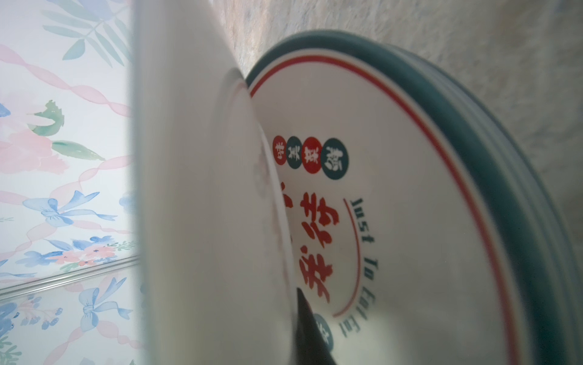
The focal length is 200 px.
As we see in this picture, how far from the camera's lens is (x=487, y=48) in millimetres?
66

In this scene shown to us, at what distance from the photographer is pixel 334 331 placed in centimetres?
11.2

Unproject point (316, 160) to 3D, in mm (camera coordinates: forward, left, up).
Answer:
(110, -22, 11)

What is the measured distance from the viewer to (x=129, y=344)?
0.76 meters

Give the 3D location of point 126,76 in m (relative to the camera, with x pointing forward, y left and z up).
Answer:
(0.379, 0.277, 0.183)

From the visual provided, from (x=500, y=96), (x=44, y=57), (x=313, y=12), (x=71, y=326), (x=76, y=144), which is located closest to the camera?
(x=500, y=96)

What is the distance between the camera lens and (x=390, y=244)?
0.252 ft

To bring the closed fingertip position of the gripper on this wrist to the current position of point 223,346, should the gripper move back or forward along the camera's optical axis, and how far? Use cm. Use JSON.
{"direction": "back", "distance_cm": 2.8}

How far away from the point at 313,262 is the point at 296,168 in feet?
0.18

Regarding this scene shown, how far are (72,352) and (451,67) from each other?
115.5 cm

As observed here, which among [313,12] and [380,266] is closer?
[380,266]

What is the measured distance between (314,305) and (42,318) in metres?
1.11

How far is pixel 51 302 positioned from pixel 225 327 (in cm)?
112.5

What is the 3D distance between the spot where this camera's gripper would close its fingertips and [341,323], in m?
0.04

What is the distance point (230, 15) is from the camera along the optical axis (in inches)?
10.04

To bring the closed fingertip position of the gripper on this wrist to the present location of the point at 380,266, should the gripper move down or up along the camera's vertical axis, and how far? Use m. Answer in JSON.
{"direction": "up", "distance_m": 0.019}

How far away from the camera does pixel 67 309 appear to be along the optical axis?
0.76 m

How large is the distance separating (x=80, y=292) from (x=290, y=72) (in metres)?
1.14

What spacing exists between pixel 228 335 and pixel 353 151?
82mm

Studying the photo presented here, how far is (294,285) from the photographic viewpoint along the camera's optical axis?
125mm

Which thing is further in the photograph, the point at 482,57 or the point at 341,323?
the point at 341,323

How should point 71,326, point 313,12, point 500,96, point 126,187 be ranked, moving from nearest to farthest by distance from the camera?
1. point 500,96
2. point 313,12
3. point 126,187
4. point 71,326

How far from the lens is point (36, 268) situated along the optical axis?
2.352 feet

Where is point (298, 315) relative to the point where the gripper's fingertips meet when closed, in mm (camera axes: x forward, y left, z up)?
(-21, -9, 5)

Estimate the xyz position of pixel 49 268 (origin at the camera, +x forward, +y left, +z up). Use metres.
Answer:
(0.746, 0.829, -0.295)

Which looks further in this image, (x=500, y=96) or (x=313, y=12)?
(x=313, y=12)

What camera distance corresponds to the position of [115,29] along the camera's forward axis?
32.3cm
